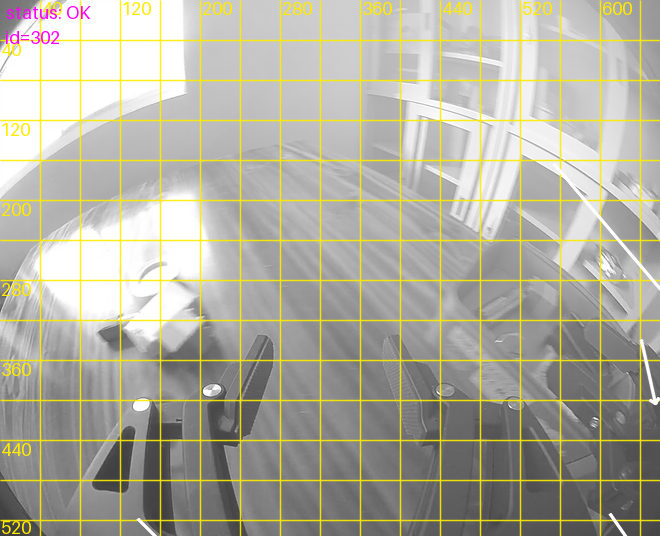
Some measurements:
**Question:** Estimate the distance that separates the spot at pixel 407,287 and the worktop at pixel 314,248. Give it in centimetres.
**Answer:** About 12.1 cm apart.

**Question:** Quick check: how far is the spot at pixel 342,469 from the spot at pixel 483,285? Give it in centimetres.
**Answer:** It's about 24.8 cm.

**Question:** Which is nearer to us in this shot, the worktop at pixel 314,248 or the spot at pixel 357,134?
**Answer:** The worktop at pixel 314,248 is nearer.

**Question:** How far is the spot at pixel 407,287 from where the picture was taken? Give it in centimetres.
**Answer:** Approximately 26.3 cm.

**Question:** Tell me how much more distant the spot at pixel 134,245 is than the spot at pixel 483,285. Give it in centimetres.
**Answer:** Roughly 6.2 cm farther from the camera.

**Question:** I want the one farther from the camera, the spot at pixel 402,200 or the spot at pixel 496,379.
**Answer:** The spot at pixel 402,200, I'd say.

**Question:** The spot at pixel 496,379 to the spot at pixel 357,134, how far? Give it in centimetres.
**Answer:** It comes to 152.9 cm.

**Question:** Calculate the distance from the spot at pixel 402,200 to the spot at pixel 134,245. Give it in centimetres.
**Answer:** About 45.7 cm apart.

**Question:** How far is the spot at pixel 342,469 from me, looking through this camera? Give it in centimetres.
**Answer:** Approximately 13.7 cm.

